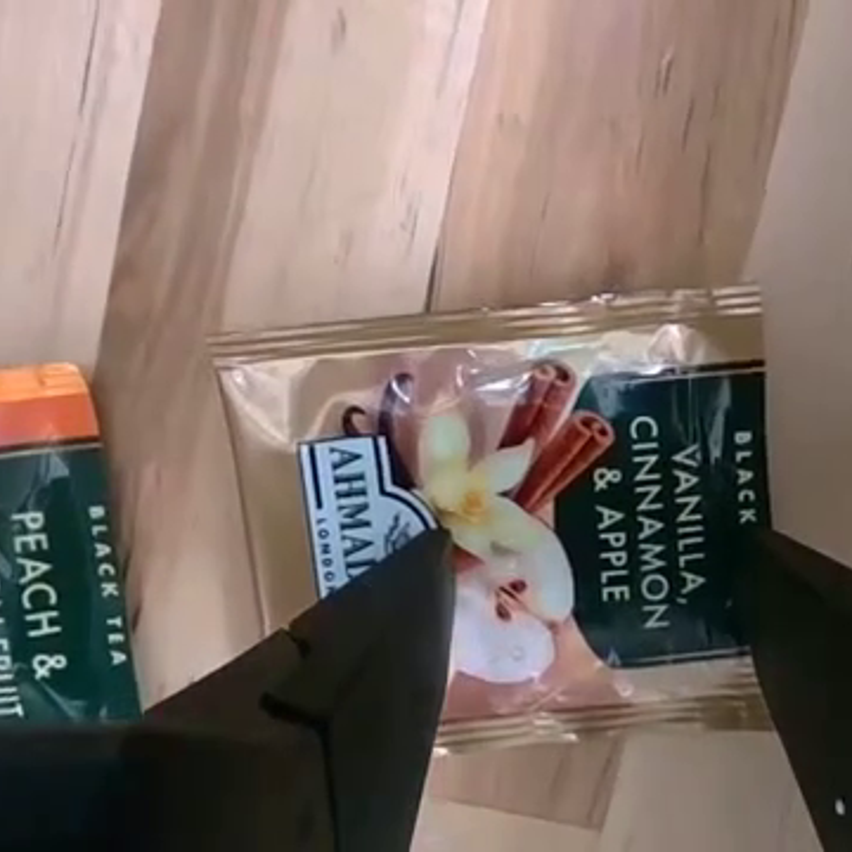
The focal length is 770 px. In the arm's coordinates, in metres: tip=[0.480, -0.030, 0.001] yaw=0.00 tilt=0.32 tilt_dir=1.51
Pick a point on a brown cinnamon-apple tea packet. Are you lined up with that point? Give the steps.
Brown cinnamon-apple tea packet: at (547, 427)
Spot straight below the gripper: (612, 555)
Gap right in the image ≈ -0.009 m
Gap up in the image ≈ 0.018 m
Image right, in the arm's axes = (cos(yaw), sin(yaw)) = (cos(0.00), sin(0.00)) = (1.000, 0.000)
Image up, in the arm's axes = (-sin(yaw), cos(yaw)) = (0.000, 1.000)
Move = gap right * image right + gap up * image up = -0.009 * (1.000, 0.000) + 0.018 * (0.000, 1.000) = (-0.009, 0.018) m
Goal = tip + move = (0.480, -0.030) + (-0.009, 0.018) = (0.471, -0.012) m
Length of the move = sqrt((-0.009)^2 + 0.018^2) = 0.02012 m
Lined up (within 0.02 m)? 0.02012 >= 0.02, so no
